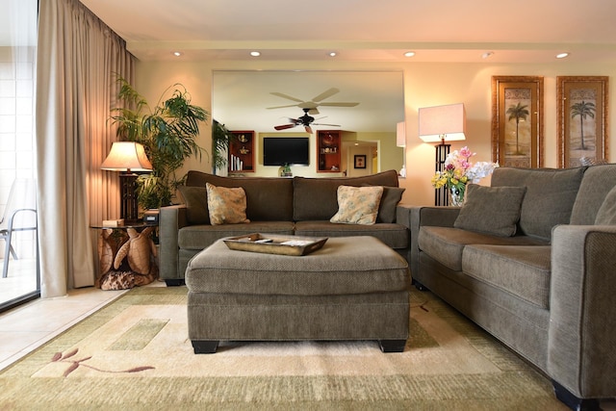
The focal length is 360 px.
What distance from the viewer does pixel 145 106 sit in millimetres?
3824

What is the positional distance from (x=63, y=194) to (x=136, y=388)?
183cm

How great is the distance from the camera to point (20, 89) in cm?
232

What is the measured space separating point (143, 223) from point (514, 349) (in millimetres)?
2671

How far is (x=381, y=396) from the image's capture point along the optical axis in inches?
49.8

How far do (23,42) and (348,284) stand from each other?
2.63 metres

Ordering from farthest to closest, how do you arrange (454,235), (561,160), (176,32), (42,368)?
1. (561,160)
2. (176,32)
3. (454,235)
4. (42,368)

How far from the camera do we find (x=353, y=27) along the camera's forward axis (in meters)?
3.26

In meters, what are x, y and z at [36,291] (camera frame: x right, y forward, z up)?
(-1.92, 2.50, -0.60)

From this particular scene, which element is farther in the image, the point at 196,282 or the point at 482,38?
the point at 482,38

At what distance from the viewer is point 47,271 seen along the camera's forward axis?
2.46 metres

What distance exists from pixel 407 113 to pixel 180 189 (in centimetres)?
253

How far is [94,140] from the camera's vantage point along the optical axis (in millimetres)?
3014

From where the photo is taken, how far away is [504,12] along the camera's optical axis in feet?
9.75

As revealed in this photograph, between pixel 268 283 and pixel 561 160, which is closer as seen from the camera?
pixel 268 283

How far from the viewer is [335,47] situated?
11.6ft

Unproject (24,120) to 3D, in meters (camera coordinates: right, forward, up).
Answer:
(-1.88, 2.36, 0.56)

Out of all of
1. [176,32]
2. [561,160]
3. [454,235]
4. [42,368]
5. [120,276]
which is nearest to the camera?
[42,368]

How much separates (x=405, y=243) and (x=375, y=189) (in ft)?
1.99

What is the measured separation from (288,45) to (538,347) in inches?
129

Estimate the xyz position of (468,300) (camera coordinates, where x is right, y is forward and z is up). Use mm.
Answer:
(826, 1831, -491)

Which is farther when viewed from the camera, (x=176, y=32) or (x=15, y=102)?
(x=176, y=32)

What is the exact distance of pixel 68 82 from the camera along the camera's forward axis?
104 inches
